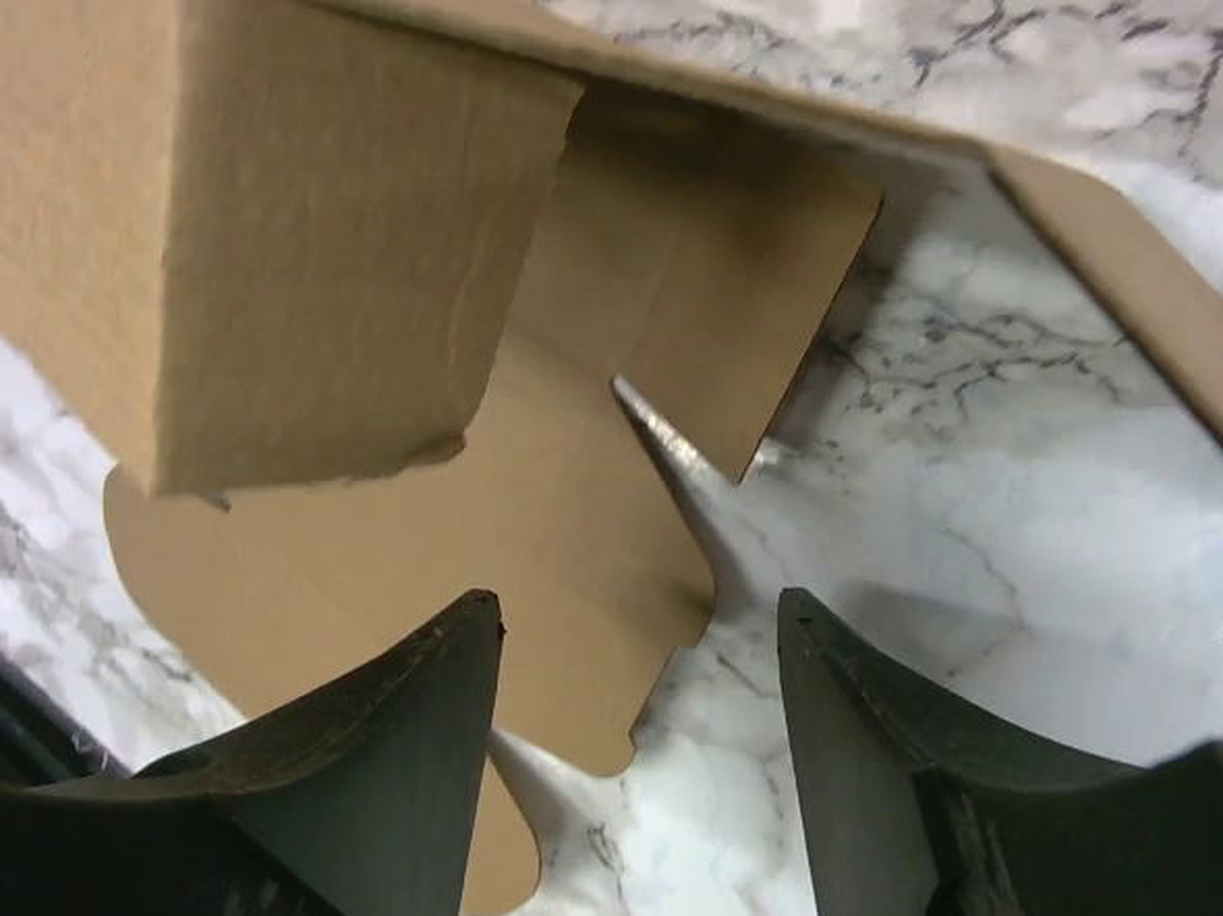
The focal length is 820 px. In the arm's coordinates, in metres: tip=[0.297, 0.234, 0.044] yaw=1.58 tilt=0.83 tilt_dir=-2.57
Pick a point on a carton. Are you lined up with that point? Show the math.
Carton: pixel (394, 226)
Going straight down, the gripper lands at: (706, 571)
Error right in the picture ≈ -0.001 m
Error up in the picture ≈ 0.062 m
Picture right, in the arm's axes = (cos(yaw), sin(yaw)) = (cos(1.58), sin(1.58)) = (-0.009, 1.000)
Picture up, in the arm's axes = (-sin(yaw), cos(yaw)) = (-1.000, -0.009)
Move = error right × picture right + error up × picture up = -0.001 × (-0.009, 1.000) + 0.062 × (-1.000, -0.009) = (-0.062, -0.002) m
Target = tip + move = (0.297, 0.234) + (-0.062, -0.002) = (0.235, 0.232) m
Distance to move = √((-0.062)² + (-0.002)²) = 0.062 m
Lined up (within 0.02 m)? 0.062 ≥ 0.02, so no
